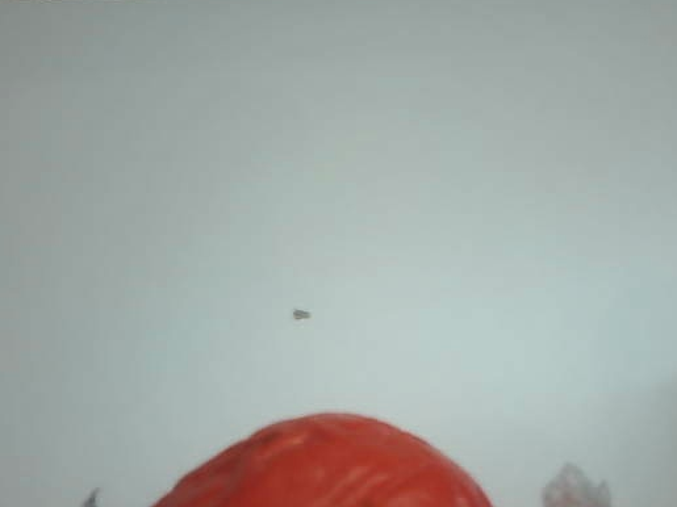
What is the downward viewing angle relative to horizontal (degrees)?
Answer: 48
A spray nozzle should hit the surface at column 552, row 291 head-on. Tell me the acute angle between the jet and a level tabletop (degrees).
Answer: 90
